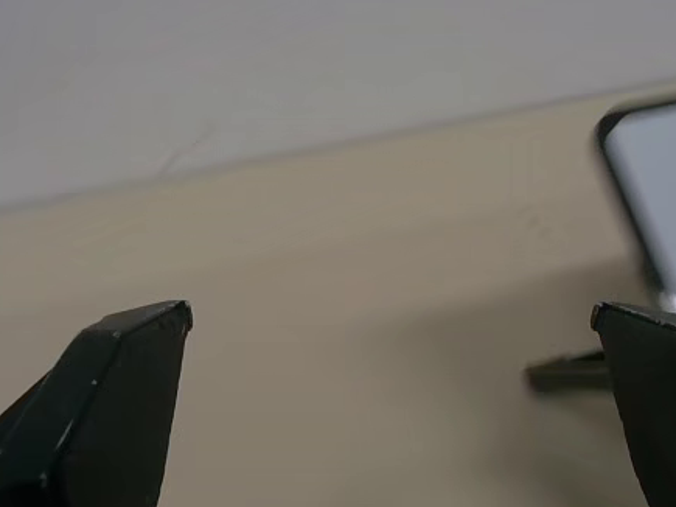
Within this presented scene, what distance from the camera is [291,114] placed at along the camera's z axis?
484 mm

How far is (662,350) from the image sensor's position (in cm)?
8.3

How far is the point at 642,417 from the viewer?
0.284ft

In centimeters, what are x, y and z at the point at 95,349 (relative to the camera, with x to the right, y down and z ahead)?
(-2.9, 1.1, 7.3)

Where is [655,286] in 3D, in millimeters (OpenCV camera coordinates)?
(91, 10, 173)

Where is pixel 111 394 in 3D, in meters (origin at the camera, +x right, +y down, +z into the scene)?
(-0.026, 0.016, 0.070)

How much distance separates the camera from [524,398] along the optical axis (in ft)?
0.797

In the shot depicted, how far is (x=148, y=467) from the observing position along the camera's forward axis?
3.19 inches

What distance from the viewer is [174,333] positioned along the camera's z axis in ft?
0.315

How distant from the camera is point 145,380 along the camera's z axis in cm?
8.1

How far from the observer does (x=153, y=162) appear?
0.489 metres

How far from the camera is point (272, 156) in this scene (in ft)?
1.716
